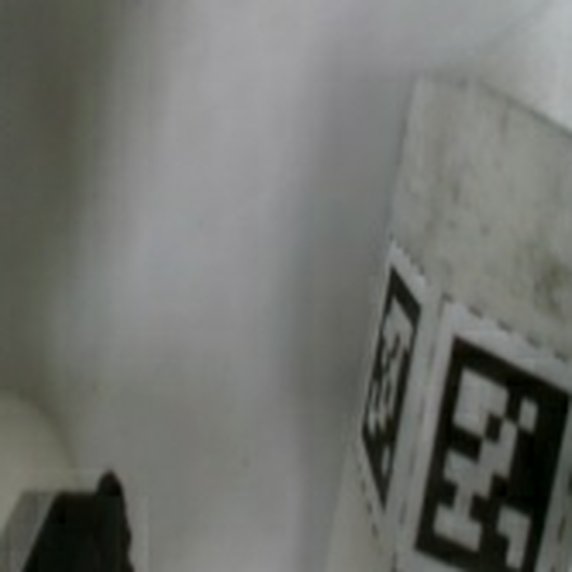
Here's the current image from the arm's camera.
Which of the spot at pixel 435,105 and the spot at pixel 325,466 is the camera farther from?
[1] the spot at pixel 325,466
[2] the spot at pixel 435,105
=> [1]
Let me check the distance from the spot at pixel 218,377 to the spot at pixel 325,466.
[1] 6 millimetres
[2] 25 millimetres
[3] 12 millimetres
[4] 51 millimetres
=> [2]
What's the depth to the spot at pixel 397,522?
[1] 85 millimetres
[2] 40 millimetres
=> [1]
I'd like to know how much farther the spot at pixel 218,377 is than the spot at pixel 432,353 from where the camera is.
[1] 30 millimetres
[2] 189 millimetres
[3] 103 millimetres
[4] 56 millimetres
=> [1]
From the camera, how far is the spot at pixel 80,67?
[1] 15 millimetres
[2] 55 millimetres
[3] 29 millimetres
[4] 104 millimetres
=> [4]
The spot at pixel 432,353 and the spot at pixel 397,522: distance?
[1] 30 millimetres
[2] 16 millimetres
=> [2]
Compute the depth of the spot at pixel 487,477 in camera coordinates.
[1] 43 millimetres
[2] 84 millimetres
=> [2]
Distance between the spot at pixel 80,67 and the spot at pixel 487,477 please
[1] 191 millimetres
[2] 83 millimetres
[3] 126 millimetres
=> [2]
